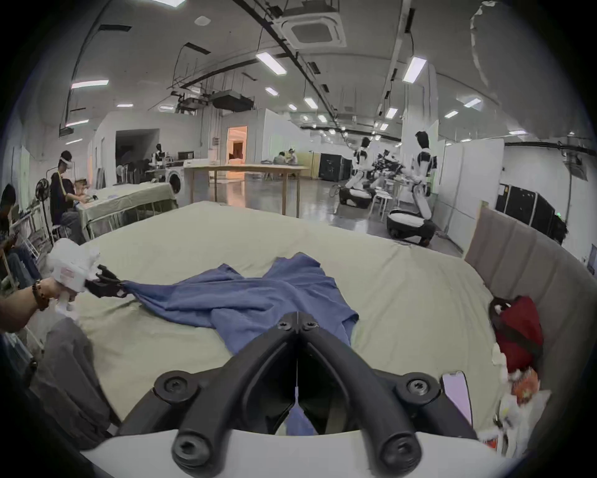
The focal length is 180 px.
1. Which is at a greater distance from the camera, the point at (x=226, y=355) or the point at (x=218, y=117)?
The point at (x=218, y=117).
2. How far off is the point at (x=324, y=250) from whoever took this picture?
Around 736 mm.
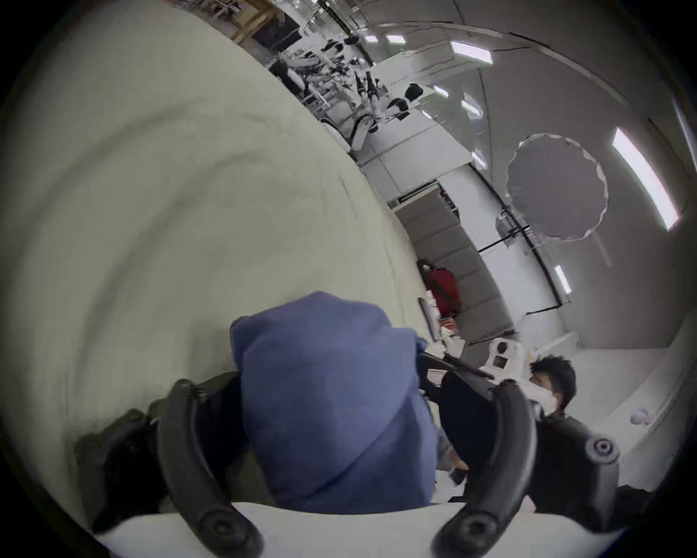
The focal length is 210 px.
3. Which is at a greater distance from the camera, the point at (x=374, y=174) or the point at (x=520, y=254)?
The point at (x=520, y=254).
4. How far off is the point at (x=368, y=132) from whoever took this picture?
Around 2148 mm.
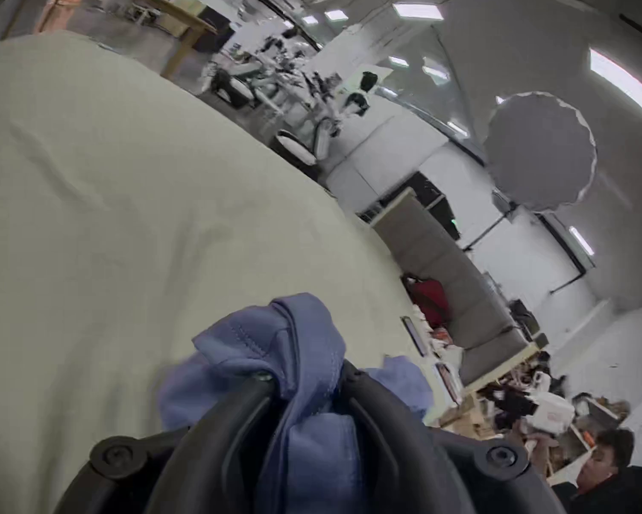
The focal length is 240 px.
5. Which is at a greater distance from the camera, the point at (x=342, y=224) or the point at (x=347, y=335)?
The point at (x=342, y=224).
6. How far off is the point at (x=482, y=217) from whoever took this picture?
Around 5977 mm.
